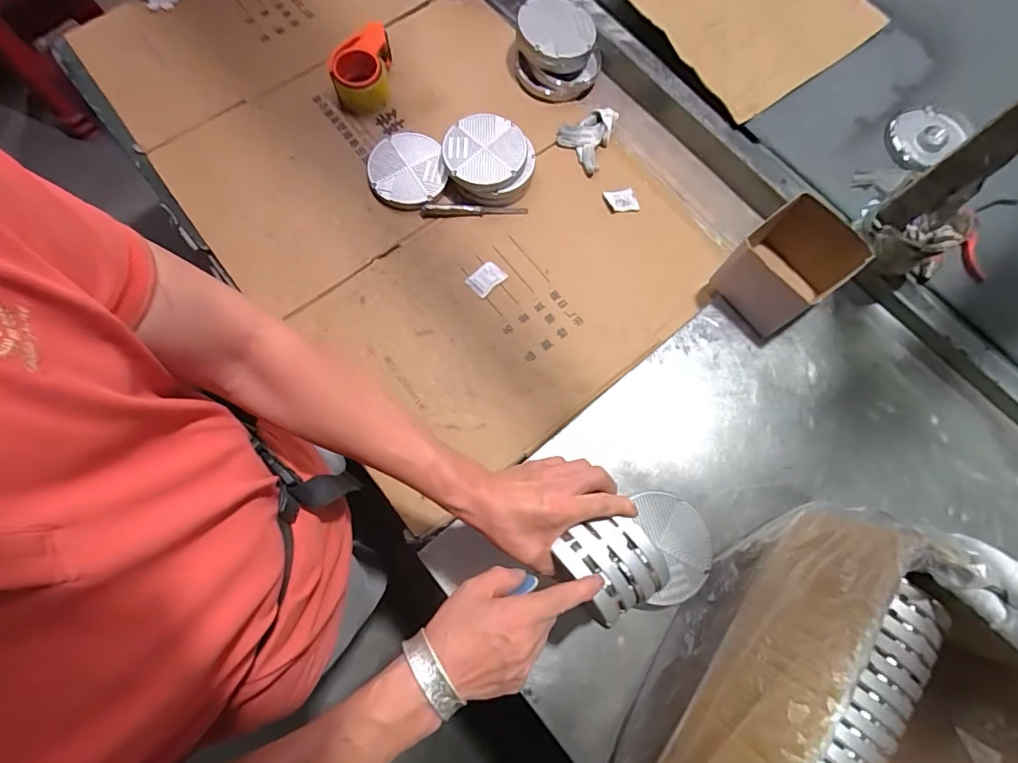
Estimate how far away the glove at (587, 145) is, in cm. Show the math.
Edges: (612, 109), (586, 174)
True size ≈ 12.5 cm
Apparent size = √((612 - 586)² + (174 - 109)²) = 70 px
Focal length ≈ 470 px
Depth = focal length × true size / apparent size = 470 × 12.5 / 70 = 83.9 cm
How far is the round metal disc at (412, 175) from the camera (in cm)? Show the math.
Edges: (366, 172), (447, 172)
True size ≈ 13.8 cm
Apparent size = 447 - 366 = 81 px
Depth = focal length × true size / apparent size = 470 × 13.8 / 81 = 80.1 cm
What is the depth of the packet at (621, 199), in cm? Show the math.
Edges: (604, 200), (638, 200)
True size ≈ 5.9 cm
Apparent size = 638 - 604 = 34 px
Depth = focal length × true size / apparent size = 470 × 5.9 / 34 = 81.6 cm
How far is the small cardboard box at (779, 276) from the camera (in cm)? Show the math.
Edges: (840, 217), (740, 317)
True size ≈ 21.4 cm
Apparent size = √((840 - 740)² + (317 - 217)²) = 141 px
Depth = focal length × true size / apparent size = 470 × 21.4 / 141 = 71.3 cm
